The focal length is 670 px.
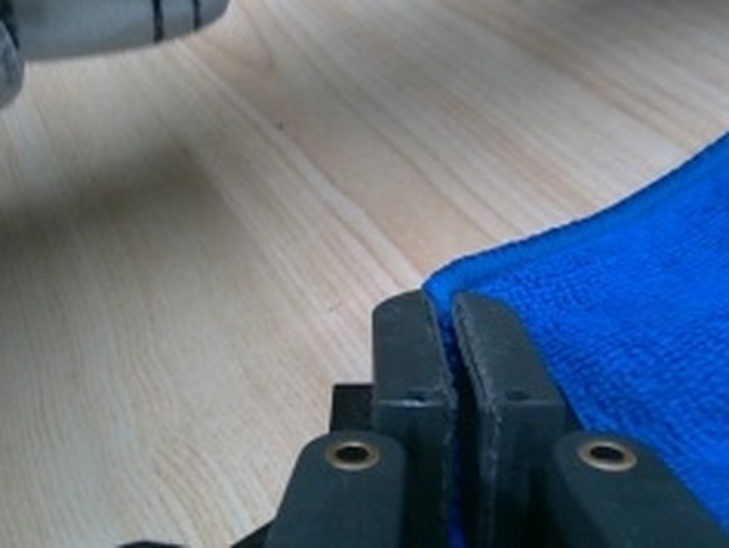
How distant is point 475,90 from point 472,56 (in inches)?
0.57

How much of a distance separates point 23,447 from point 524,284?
0.11m

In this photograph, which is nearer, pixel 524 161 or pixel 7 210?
pixel 524 161

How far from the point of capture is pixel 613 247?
0.13 metres

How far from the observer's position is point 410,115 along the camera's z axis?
0.18m

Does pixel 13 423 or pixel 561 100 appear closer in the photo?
pixel 13 423

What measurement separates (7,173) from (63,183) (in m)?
0.02

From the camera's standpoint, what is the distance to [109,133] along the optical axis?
202mm

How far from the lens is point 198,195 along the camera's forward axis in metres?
0.18

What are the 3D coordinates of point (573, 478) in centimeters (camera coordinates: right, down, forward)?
(2.0, 2.0, 6.4)

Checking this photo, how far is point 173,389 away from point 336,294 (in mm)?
40

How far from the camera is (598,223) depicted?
0.14 meters

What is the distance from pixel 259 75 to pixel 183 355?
0.10 m

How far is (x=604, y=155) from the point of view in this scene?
0.16 metres

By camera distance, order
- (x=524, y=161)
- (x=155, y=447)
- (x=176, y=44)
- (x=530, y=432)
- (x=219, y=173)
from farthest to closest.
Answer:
1. (x=176, y=44)
2. (x=219, y=173)
3. (x=524, y=161)
4. (x=155, y=447)
5. (x=530, y=432)

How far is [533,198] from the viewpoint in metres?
0.15

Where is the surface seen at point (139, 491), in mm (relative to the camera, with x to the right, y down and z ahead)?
(-44, 42, 130)

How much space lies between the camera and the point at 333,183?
0.17m

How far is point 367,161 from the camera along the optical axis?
0.565 ft

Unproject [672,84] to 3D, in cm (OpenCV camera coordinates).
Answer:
(7.7, -4.7, 16.7)

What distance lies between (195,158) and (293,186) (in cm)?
3.4

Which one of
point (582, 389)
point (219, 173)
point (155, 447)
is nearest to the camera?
point (582, 389)

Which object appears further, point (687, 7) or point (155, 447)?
point (687, 7)
